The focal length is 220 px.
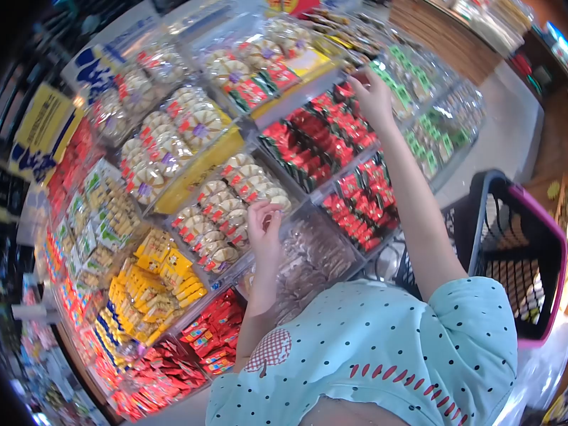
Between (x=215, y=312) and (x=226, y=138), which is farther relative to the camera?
(x=215, y=312)

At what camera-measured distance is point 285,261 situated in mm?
556

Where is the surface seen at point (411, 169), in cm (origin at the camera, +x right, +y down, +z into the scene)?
(19.6, -7.0, 29.3)

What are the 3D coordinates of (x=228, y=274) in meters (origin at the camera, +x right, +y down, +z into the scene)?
(-0.163, 0.176, 0.604)

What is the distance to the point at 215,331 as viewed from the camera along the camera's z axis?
0.574 m

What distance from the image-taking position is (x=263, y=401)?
0.177 metres

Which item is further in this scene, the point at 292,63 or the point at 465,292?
the point at 292,63

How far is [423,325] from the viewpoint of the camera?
16.0 cm

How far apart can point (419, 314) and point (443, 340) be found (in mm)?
46

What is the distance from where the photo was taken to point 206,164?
0.474m

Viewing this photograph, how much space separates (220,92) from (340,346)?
20.97 inches

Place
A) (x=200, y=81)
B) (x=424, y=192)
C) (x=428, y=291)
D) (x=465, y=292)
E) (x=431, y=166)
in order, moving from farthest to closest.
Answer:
(x=431, y=166)
(x=200, y=81)
(x=424, y=192)
(x=428, y=291)
(x=465, y=292)

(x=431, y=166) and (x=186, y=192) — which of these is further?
(x=431, y=166)

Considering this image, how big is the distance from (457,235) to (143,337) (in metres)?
0.840

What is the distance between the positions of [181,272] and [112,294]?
0.281 metres

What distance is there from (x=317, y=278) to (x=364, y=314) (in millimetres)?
321

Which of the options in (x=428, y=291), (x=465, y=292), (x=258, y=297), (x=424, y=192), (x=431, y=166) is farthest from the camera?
(x=431, y=166)

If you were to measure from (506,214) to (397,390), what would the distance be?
0.606 m

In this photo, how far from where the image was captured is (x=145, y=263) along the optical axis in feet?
1.428

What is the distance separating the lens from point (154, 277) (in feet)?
1.477

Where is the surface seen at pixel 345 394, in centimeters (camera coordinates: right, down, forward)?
(5.1, 16.6, 14.3)

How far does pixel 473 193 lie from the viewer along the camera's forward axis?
34.9 centimetres

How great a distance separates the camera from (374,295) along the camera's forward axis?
235 millimetres
